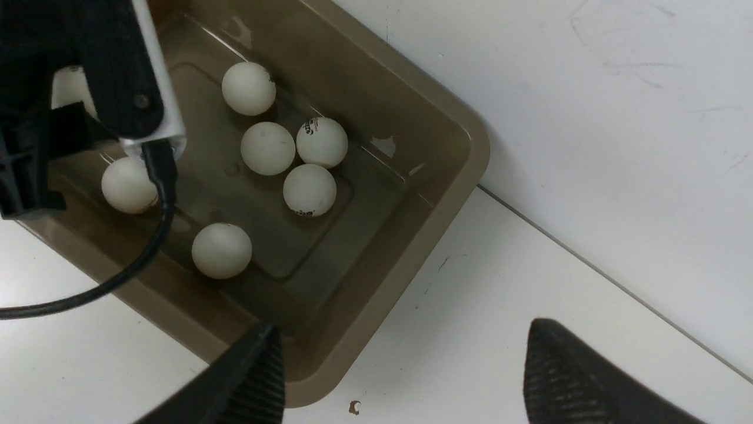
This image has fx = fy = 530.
Determine whether the plain white table tennis ball at <220, 249> is wider than 8 cm.
Answer: No
